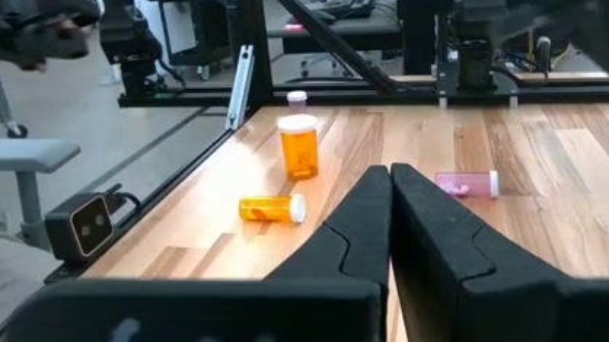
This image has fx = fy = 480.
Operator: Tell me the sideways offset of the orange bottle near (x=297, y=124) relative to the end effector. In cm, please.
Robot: left 6.9
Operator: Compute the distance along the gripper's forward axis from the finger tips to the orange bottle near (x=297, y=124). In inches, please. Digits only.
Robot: 16.3
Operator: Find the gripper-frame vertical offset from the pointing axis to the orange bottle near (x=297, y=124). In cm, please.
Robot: down 16.3
